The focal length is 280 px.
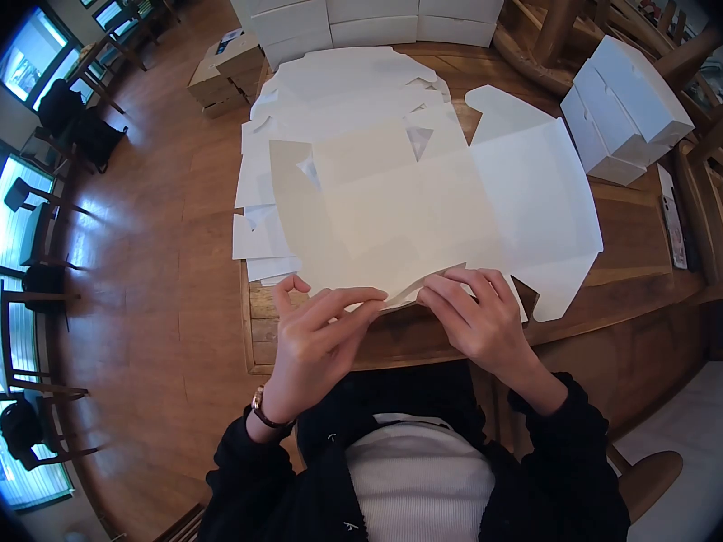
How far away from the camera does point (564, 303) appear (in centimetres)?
25.9

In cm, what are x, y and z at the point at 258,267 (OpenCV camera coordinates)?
(-13.1, -0.5, 34.0)

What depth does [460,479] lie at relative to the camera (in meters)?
0.215

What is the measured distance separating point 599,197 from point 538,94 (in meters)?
0.240

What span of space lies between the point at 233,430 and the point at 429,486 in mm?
246

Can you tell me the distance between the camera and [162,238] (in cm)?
121.1

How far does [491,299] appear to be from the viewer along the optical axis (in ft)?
0.746

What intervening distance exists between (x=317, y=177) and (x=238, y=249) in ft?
0.450

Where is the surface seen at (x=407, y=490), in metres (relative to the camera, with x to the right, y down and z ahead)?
(0.043, 0.213, 0.205)

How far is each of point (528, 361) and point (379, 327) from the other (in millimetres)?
172

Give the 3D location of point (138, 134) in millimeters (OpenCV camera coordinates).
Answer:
(-1790, -1098, 1477)

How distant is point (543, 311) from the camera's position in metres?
0.273

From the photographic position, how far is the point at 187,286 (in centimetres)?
116.4

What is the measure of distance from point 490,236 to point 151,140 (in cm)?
215.5

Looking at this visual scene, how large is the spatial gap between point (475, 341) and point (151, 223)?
5.562 ft

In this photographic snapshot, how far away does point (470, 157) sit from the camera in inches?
11.85

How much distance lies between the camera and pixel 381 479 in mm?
220

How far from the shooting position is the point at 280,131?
0.355m
